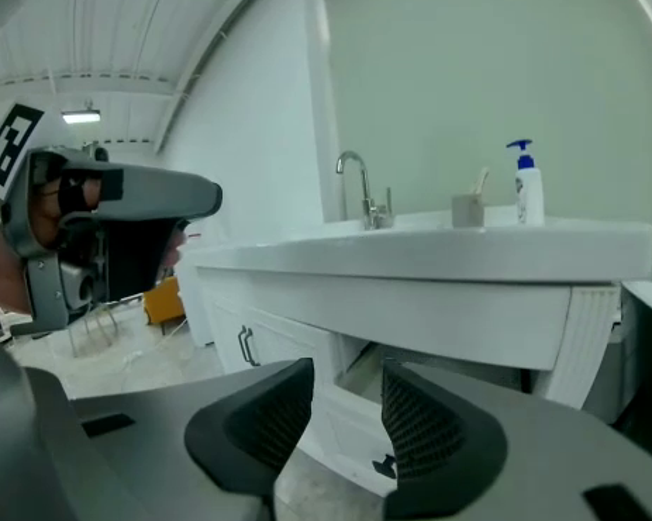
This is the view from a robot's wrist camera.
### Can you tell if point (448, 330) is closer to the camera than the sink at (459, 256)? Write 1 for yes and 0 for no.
0

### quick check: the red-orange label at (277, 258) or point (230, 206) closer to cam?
No red-orange label in view.

